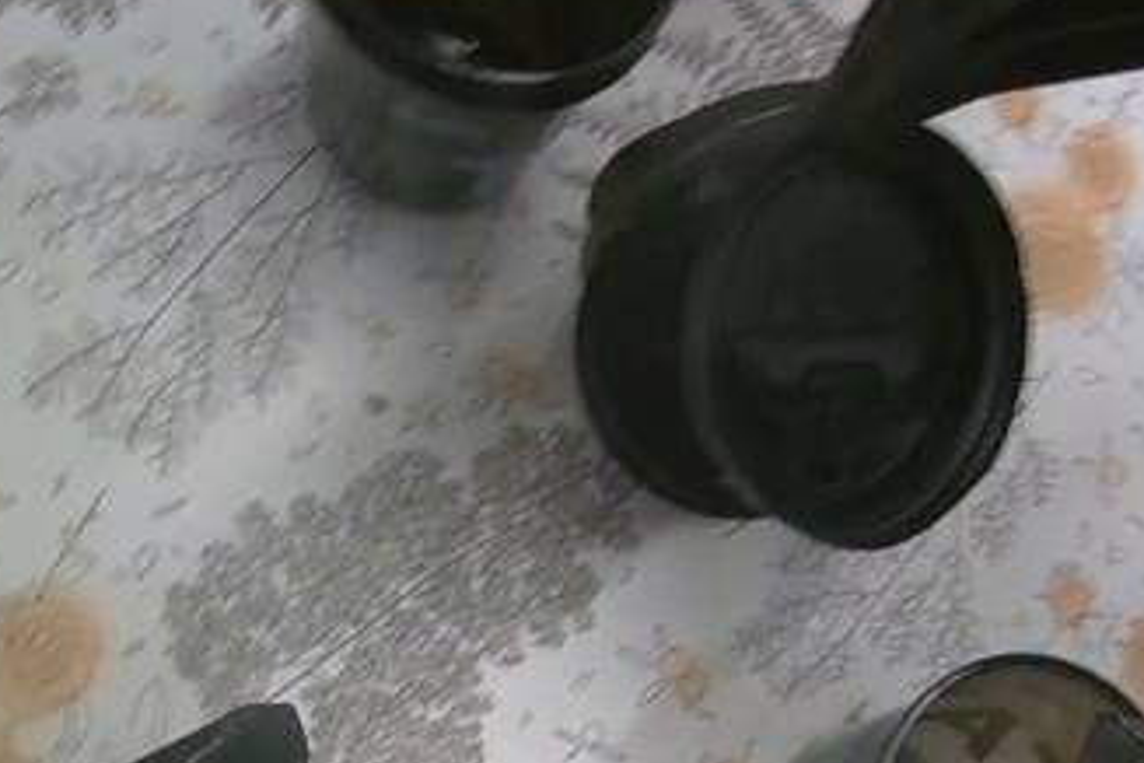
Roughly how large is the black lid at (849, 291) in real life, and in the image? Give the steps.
Actual size ≈ 8.7 cm
Edges: (830, 136), (881, 546)
Size in the image = √((881 - 830)² + (546 - 136)²) = 413 px
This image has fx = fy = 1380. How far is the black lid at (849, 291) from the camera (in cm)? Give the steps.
Depth = focal length · actual size / size in the image = 1380 · 8.7 / 413 = 29.1 cm
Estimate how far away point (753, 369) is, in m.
0.294
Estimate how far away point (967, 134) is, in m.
0.459
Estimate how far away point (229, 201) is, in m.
0.369
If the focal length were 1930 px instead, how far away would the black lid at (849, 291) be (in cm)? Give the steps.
Depth = focal length · actual size / size in the image = 1930 · 8.7 / 413 = 40.7 cm
